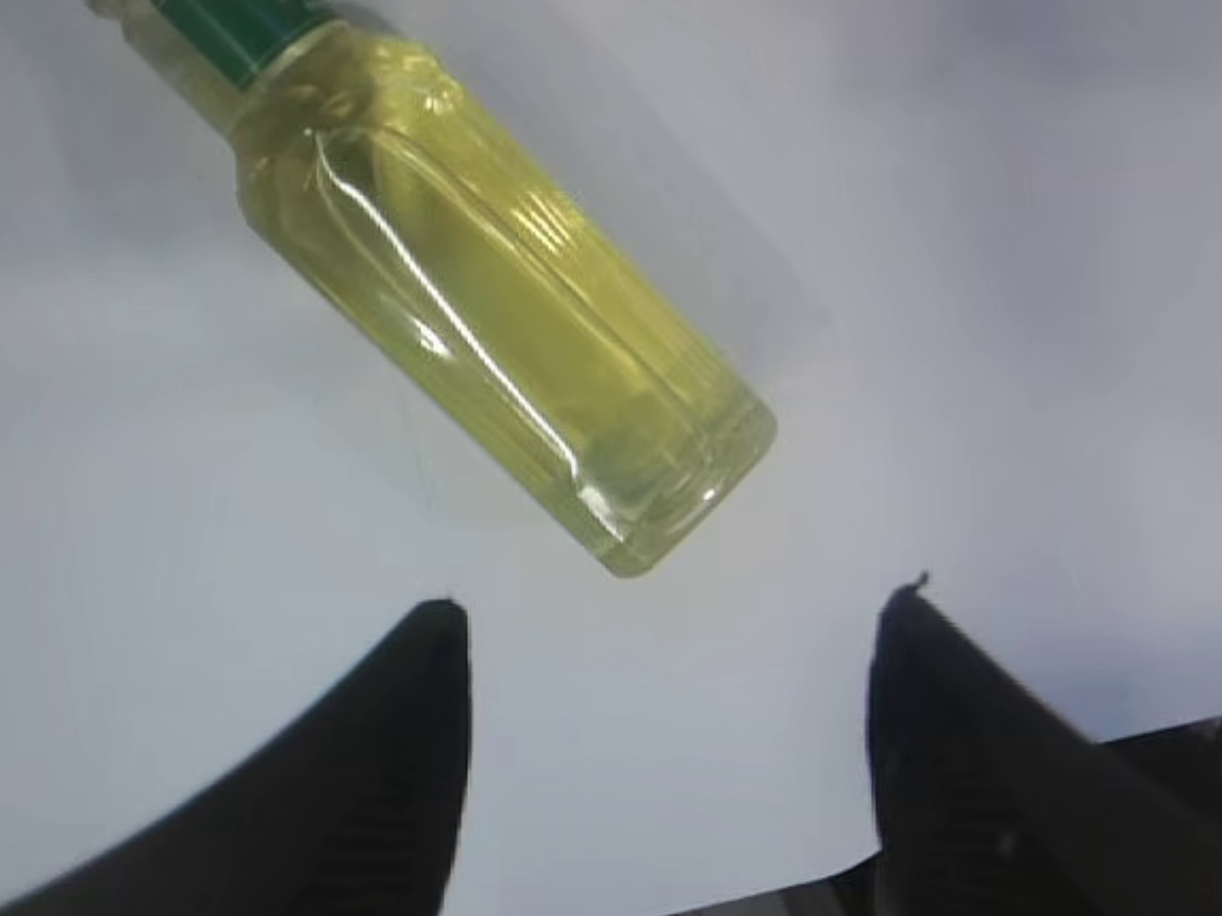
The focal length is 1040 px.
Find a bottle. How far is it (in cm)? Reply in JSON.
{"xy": [483, 294], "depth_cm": 24.8}
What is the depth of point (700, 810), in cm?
34.6
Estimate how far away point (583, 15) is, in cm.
30.1
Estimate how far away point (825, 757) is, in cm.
34.9
